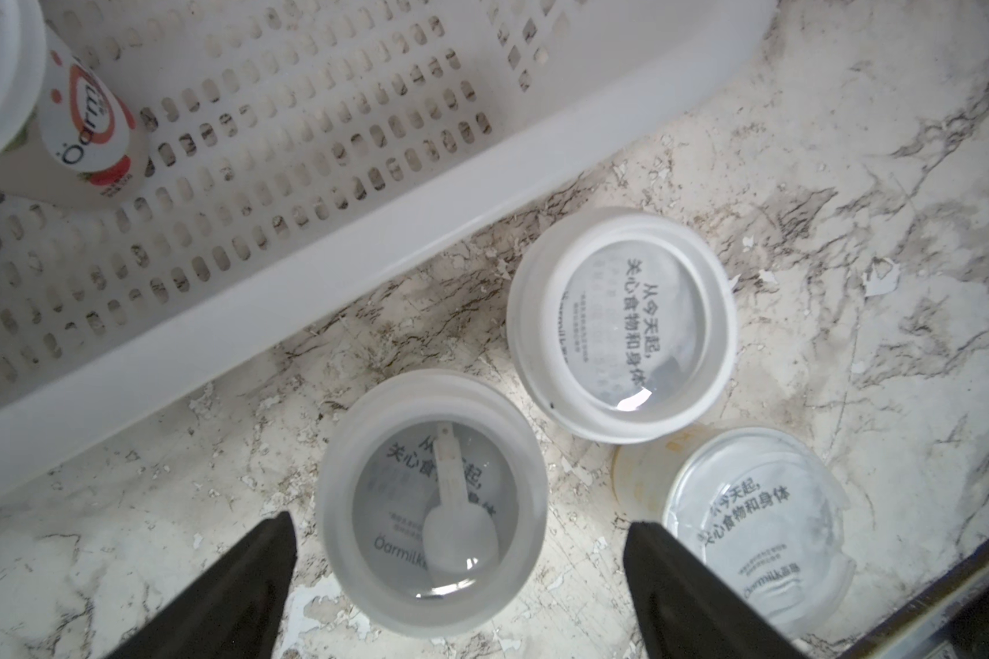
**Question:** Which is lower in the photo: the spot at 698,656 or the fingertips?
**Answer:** the spot at 698,656

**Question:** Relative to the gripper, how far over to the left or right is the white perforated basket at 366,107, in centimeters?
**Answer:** 4.3 centimeters left

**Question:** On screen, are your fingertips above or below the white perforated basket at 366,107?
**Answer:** below

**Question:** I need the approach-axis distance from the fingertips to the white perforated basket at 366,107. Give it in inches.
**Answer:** 5.7 inches

